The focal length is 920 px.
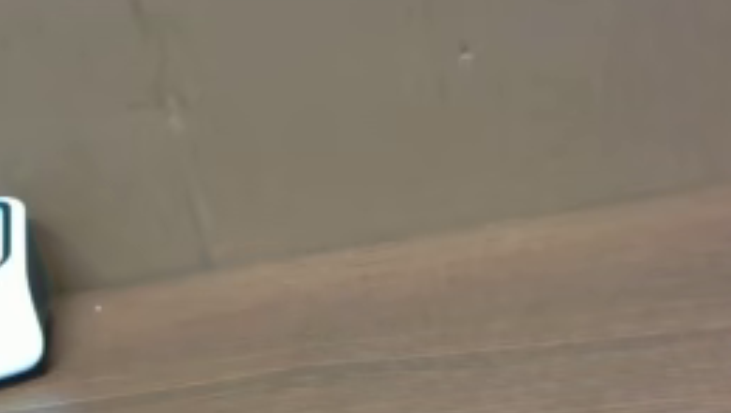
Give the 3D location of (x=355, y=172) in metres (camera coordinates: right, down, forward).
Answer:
(-0.009, -0.022, 0.624)

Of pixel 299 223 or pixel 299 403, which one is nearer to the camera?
pixel 299 403

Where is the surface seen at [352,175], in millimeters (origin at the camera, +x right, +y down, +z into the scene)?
(-11, -20, 624)

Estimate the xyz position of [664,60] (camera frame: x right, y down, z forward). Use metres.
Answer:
(0.174, -0.085, 0.591)

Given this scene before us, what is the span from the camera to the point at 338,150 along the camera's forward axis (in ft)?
2.028

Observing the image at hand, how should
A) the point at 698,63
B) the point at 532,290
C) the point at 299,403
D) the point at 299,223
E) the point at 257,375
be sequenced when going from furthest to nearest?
the point at 299,223, the point at 698,63, the point at 532,290, the point at 257,375, the point at 299,403

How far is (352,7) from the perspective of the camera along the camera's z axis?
58.3 centimetres

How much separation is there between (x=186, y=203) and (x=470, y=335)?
23.7 cm

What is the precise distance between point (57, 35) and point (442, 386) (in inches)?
13.54

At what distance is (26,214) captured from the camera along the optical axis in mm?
643

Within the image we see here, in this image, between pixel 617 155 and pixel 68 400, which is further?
pixel 617 155

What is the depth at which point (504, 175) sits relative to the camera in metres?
0.622

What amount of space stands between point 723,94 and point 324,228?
0.845 ft

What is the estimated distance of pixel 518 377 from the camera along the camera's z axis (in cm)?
45.6

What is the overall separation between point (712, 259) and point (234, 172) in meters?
0.297

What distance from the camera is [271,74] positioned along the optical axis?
600 mm

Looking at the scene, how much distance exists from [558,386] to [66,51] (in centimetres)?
37.8

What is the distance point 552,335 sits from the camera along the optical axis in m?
0.488

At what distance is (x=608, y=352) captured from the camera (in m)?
0.466

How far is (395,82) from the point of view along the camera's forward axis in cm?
60.1

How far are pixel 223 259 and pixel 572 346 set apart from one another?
0.273m

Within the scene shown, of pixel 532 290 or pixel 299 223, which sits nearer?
pixel 532 290

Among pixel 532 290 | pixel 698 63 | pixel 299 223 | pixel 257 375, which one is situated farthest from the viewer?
pixel 299 223
